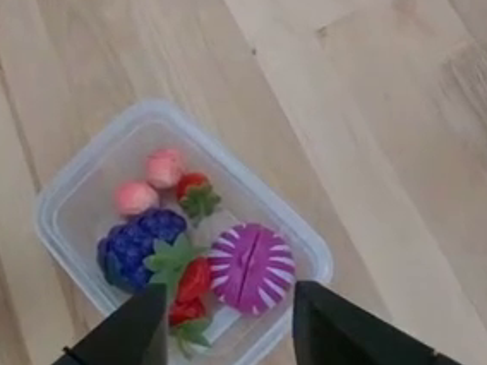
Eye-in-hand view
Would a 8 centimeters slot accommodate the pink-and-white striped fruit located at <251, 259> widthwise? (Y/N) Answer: Y.
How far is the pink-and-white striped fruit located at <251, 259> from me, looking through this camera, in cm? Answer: About 32.8 centimeters.
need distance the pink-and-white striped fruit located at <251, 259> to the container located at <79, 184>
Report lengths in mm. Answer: About 125 millimeters.
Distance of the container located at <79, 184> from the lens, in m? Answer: About 0.370 meters.
